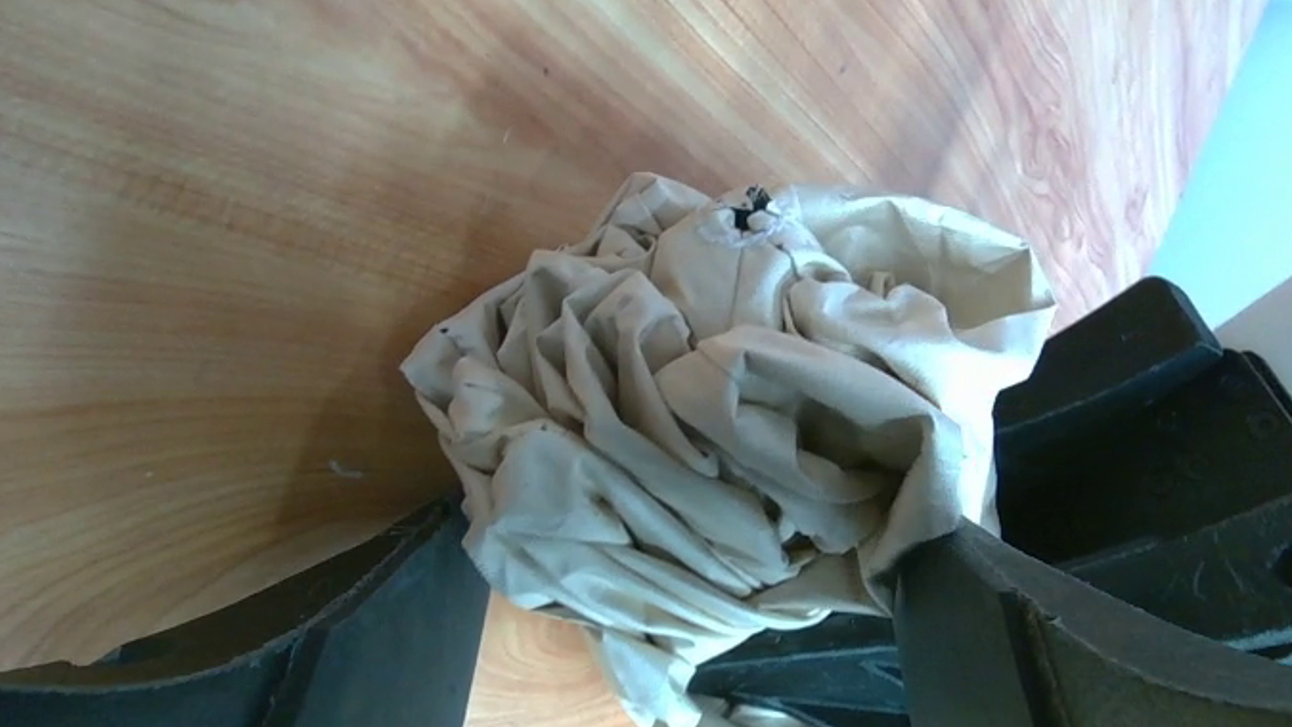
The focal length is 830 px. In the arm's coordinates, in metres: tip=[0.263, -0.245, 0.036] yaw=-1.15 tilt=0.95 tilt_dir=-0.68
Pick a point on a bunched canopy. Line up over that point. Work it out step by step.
Bunched canopy: pixel (712, 410)
Where the gripper would land: (568, 437)
Offset right in the picture: about -0.020 m (measured parallel to the ground, though from here the point appears right of the landing spot)
Offset up in the picture: about 0.033 m
Picture right, in the arm's axes = (cos(yaw), sin(yaw)) = (cos(-1.15), sin(-1.15)) = (0.408, -0.913)
Picture up, in the arm's axes = (-sin(yaw), cos(yaw)) = (0.913, 0.408)
Move = offset right * picture right + offset up * picture up = -0.020 * (0.408, -0.913) + 0.033 * (0.913, 0.408) = (0.022, 0.032) m
New position = tip + move = (0.263, -0.245) + (0.022, 0.032) = (0.285, -0.213) m
Distance to move = sqrt(0.022^2 + 0.032^2) = 0.039 m
Lined up to begin with (within 0.02 m)? 0.039 >= 0.02, so no
